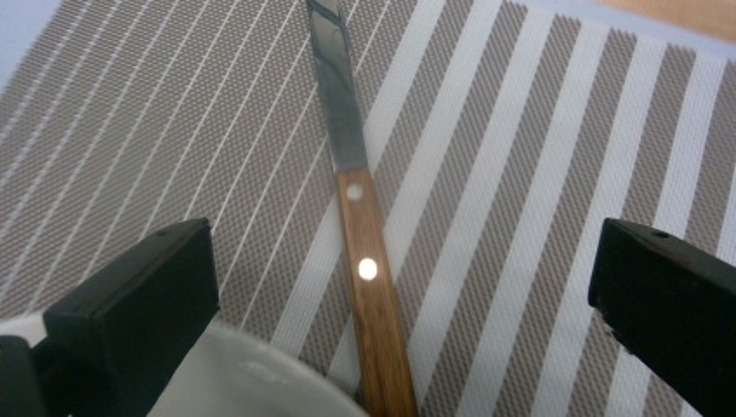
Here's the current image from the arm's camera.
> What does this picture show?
A knife with a wooden handle lies on a striped placemat, with part of a white dish and dark gripper fingers in view.
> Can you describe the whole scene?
A wooden-handled knife with a metal blade rests on a grey-brown and white striped placemat. The rim of a white dish shows at the lower left, and a bit of wood-coloured surface is visible at the top right. Two black gripper fingers reach in from the left and right sides.
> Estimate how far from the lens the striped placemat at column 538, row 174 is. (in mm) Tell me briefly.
143mm or so.
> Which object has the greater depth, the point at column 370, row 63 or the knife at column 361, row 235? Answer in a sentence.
I'd go with the point at column 370, row 63.
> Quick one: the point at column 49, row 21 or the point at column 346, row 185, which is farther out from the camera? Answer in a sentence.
It's the point at column 49, row 21.
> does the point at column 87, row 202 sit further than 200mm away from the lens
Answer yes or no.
No
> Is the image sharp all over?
No, it is somewhat soft, with blur toward the edges.
